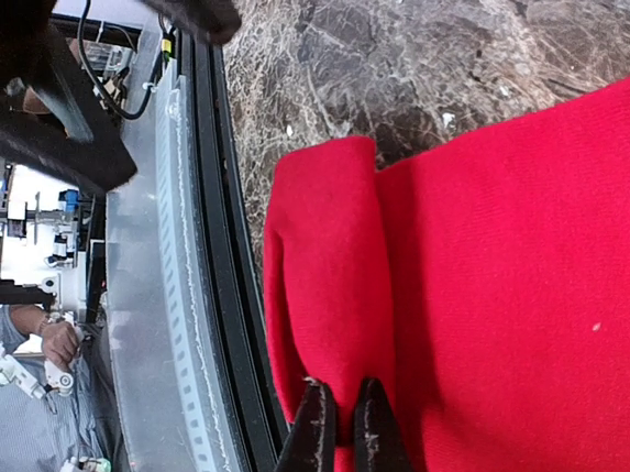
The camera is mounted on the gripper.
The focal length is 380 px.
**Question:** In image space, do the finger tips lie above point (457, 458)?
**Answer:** yes

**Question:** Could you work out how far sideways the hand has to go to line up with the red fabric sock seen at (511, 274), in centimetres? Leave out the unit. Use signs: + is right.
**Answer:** 3.0

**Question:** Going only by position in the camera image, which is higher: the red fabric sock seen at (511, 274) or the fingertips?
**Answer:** the red fabric sock seen at (511, 274)

